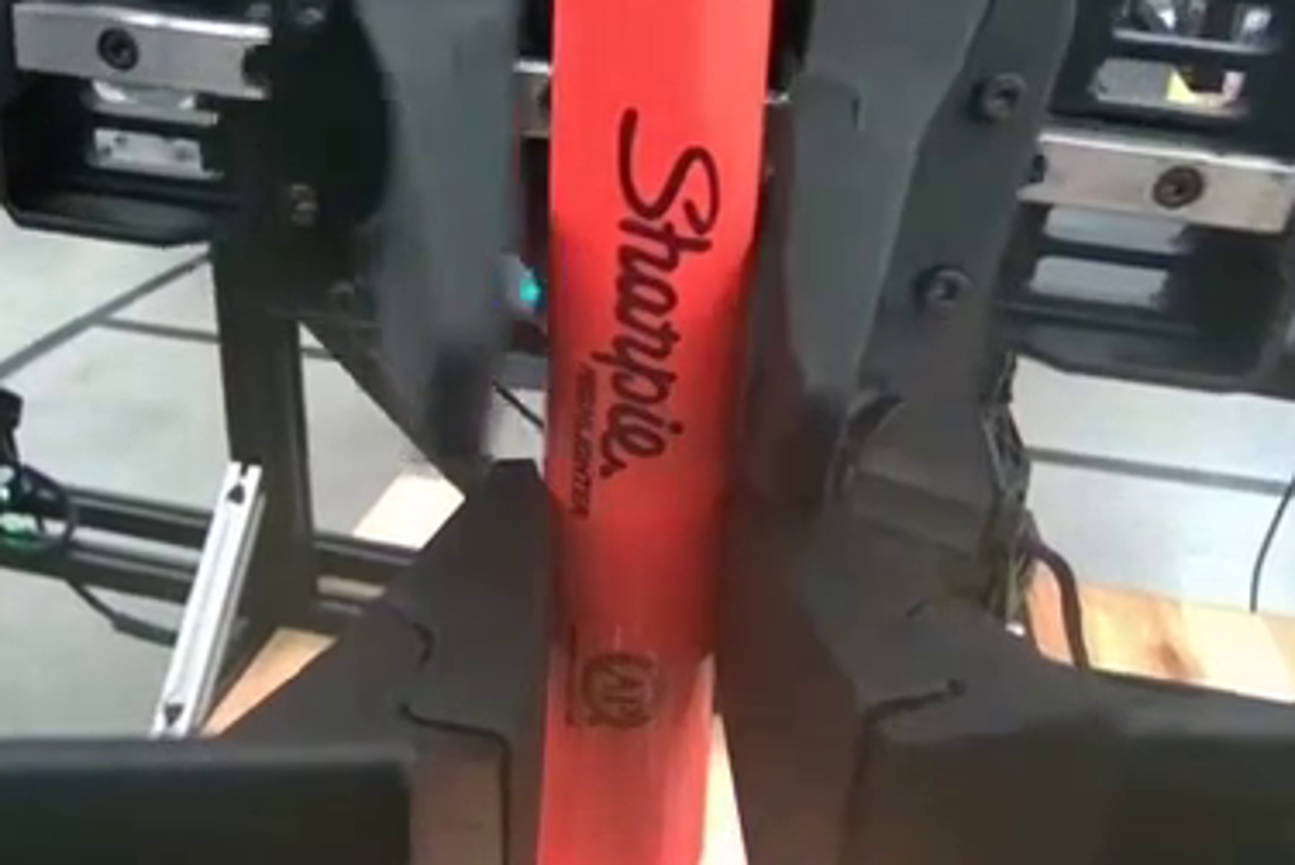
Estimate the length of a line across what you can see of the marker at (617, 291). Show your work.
Actual span ≈ 1.5 cm
Endpoints: (549, 290), (745, 295)
Apparent span = √((745 − 549)² + (295 − 290)²) = 196 px
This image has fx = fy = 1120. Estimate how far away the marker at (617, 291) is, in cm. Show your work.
Depth = focal length × actual span ÷ apparent span = 1120 × 1.5 ÷ 196 = 8.6 cm
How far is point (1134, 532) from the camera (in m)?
2.290
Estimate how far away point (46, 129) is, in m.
0.168
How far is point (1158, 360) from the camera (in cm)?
16.2
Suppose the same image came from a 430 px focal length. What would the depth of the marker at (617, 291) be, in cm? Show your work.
Depth = focal length × actual span ÷ apparent span = 430 × 1.5 ÷ 196 = 3.3 cm
